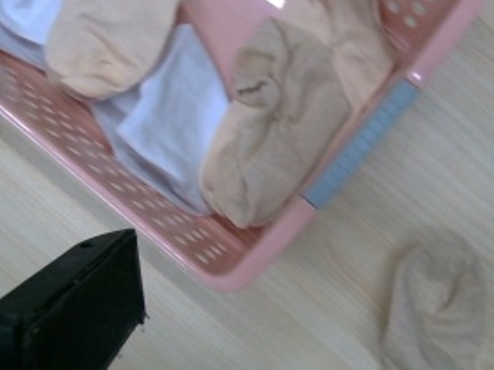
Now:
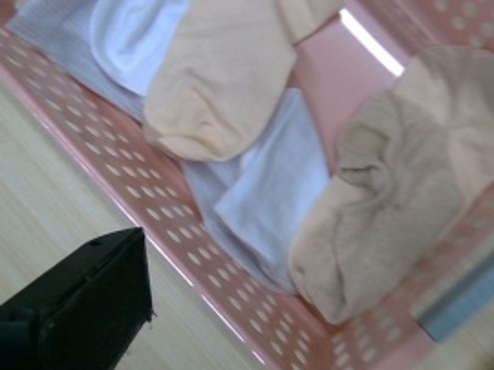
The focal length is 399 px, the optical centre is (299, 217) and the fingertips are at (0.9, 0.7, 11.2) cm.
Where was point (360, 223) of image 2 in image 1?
[257, 134]
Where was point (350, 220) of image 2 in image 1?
[247, 133]
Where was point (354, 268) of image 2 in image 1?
[254, 174]
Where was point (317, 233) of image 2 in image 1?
[222, 152]
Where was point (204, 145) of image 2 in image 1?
[104, 80]
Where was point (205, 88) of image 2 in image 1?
[100, 29]
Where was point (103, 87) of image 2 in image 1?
[3, 40]
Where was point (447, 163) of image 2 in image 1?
[333, 76]
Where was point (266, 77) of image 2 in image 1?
[155, 12]
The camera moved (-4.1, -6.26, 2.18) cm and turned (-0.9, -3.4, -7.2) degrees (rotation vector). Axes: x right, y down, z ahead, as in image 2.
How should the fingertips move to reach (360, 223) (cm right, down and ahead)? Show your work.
Match in image 1: (257, 134)
Lens distortion: small
With the camera's turn undone = (257, 134) rotated by (0.9, 3.4, 7.2) degrees = (292, 125)
Parallax in y = 125 - 223 = -98 px
Pixels from centre = 125 - 217 = -92 px
Depth = (focal length · move down - pixels from centre · move ahead) / parallax = (399 · (-6.26) - (-92) · 2.18) / (-98) = (-2497.74 - (-200.56)) / (-98) = -2297.18 / (-98) = 23.4 cm
Right of the camera = (x - centre x) · depth / focal length = (360 - 299) · 23.4 / 399 = 3.6 cm
Down from the camera = (y - centre y) · depth / focal length = (223 - 217) · 23.4 / 399 = 0.4 cm
From the fingertips = (right, down, depth) - fingertips = (3.6, 0.4, 23.4) - (0.9, 0.7, 11.2) = (2.7, -0.3, 12.2) cm
Between the fingers? no
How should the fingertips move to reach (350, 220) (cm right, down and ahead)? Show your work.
Match in image 1: (247, 133)
Lens distortion: small
With the camera's turn undone = (247, 133) rotated by (0.9, 3.4, 7.2) degrees = (282, 123)
Parallax in y = 123 - 220 = -97 px
Pixels from centre = 123 - 217 = -94 px
Depth = (focal length · move down - pixels from centre · move ahead) / parallax = (399 · (-6.26) - (-94) · 2.18) / (-97) = (-2497.74 - (-204.92)) / (-97) = -2292.82 / (-97) = 23.6 cm
Right of the camera = (x - centre x) · depth / focal length = (350 - 299) · 23.6 / 399 = 3.0 cm
Down from the camera = (y - centre y) · depth / focal length = (220 - 217) · 23.6 / 399 = 0.2 cm
From the fingertips = (right, down, depth) - fingertips = (3.0, 0.2, 23.6) - (0.9, 0.7, 11.2) = (2.1, -0.5, 12.4) cm
Between the fingers? no
